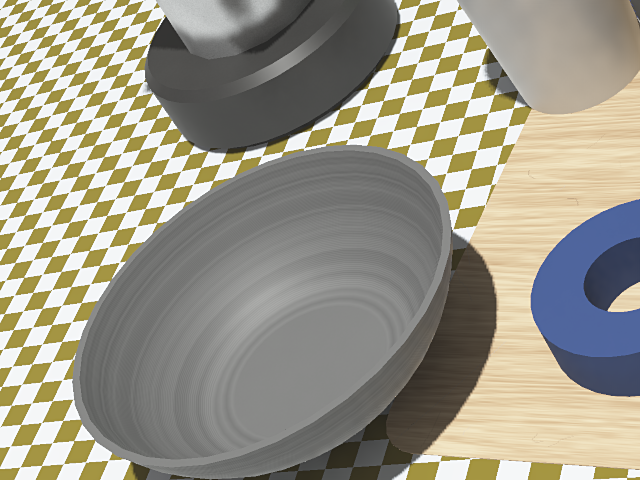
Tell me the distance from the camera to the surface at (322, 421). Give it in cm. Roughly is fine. roughly 48 cm
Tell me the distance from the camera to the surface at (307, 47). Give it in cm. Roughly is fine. roughly 66 cm
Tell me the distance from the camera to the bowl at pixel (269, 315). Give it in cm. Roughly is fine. roughly 59 cm
